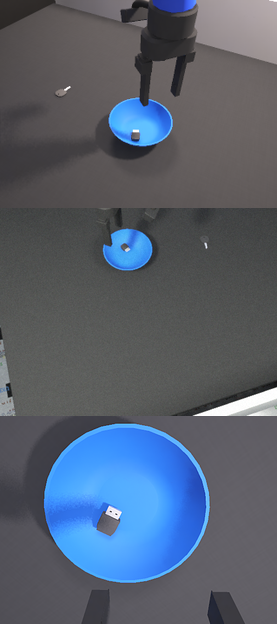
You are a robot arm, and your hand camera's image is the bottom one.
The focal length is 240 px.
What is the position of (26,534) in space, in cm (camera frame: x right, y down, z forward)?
(-12.3, 1.6, 25.9)

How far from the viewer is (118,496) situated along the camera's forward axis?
24.1cm

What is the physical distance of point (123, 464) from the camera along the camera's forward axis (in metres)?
0.230

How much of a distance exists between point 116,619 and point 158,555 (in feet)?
0.389

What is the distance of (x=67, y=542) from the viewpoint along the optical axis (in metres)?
0.227

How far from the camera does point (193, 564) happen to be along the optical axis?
273mm

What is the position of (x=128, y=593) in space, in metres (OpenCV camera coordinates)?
(-0.012, 0.090, 0.286)

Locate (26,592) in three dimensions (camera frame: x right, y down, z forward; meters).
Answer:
(-0.138, 0.088, 0.284)

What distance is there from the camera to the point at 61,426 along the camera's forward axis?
0.731ft

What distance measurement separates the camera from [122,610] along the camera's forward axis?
29.5 centimetres

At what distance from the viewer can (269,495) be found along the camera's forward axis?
24.7cm

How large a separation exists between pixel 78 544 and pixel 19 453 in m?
0.102

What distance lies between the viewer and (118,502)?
24.3 cm

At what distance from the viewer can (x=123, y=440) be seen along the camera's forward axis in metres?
0.206
